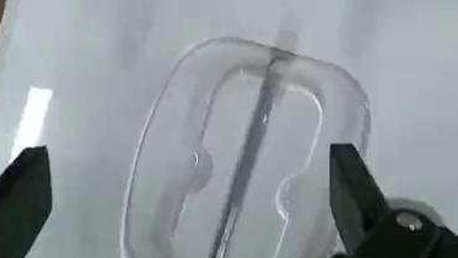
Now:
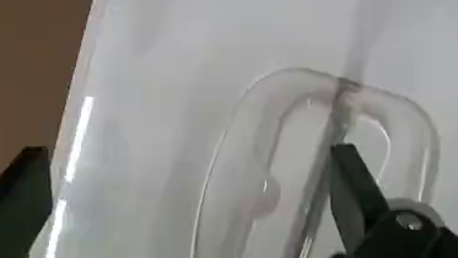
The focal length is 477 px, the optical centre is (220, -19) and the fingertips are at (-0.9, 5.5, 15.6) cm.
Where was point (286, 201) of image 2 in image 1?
[218, 173]
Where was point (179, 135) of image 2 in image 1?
[107, 110]
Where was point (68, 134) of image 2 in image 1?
out of view
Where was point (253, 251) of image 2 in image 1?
[185, 226]
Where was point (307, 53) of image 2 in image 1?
[239, 22]
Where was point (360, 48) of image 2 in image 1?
[291, 18]
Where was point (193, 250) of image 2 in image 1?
[123, 227]
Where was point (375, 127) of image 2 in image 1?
[307, 96]
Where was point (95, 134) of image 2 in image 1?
[17, 109]
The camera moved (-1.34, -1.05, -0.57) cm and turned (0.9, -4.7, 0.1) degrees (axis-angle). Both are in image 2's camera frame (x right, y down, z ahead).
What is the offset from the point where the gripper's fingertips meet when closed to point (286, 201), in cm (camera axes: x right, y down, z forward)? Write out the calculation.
Match in image 1: (218, 173)
Lens distortion: small
Corrected for the turn = (218, 173) rotated by (-0.9, 4.7, -0.1) degrees = (258, 182)
Parallax in x = 258 - 286 = -28 px
Pixels from centre = 258 - 220 = 38 px
Depth = (focal length · move right - pixels from centre · move ahead) / parallax = (477 · (-1.34) - 38 · (-0.57)) / (-28) = (-639.18 - (-21.66)) / (-28) = -617.52 / (-28) = 22.1 cm
Right of the camera = (x - centre x) · depth / focal length = (286 - 220) · 22.1 / 477 = 3.1 cm
Down from the camera = (y - centre y) · depth / focal length = (201 - (-19)) · 22.1 / 477 = 10.2 cm
From the fingertips = (right, down, depth) - fingertips = (3.1, 10.2, 22.1) - (-0.9, 5.5, 15.6) = (4.0, 4.7, 6.5) cm
Would the fingertips close on that exact spot? no
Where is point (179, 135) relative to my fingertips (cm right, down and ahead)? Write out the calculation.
Match in image 1: (107, 110)
Lens distortion: small
Corrected for the turn = (107, 110) rotated by (-0.9, 4.7, -0.1) degrees = (147, 116)
Parallax in x = 147 - 179 = -32 px
Pixels from centre = 147 - 220 = -73 px
Depth = (focal length · move right - pixels from centre · move ahead) / parallax = (477 · (-1.34) - (-73) · (-0.57)) / (-32) = (-639.18 - 41.61) / (-32) = -680.79 / (-32) = 21.3 cm
Right of the camera = (x - centre x) · depth / focal length = (179 - 220) · 21.3 / 477 = -1.8 cm
Down from the camera = (y - centre y) · depth / focal length = (135 - (-19)) · 21.3 / 477 = 6.9 cm
From the fingertips = (right, down, depth) - fingertips = (-1.8, 6.9, 21.3) - (-0.9, 5.5, 15.6) = (-0.9, 1.4, 5.7) cm
Would the fingertips close on that exact spot? no
